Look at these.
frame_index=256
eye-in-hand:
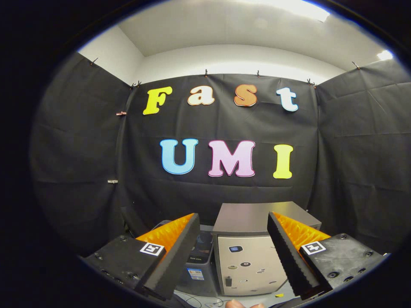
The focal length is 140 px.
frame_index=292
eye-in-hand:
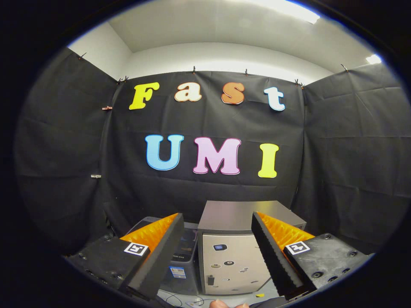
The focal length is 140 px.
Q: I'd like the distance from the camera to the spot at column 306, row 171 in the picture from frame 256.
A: around 35.6 inches
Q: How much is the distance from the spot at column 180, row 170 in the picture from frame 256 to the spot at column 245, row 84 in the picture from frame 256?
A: around 41.6 inches
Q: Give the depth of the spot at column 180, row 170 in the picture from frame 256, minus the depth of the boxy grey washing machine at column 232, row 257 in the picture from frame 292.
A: 28.7 inches
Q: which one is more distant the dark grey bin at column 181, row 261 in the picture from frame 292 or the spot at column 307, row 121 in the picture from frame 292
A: the spot at column 307, row 121 in the picture from frame 292
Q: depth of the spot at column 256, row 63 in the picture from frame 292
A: around 46.9 inches
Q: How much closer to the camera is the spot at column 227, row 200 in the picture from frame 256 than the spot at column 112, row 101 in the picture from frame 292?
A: 7.2 inches
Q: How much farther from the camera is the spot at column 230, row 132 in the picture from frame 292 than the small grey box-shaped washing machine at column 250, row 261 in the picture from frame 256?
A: 28.5 inches
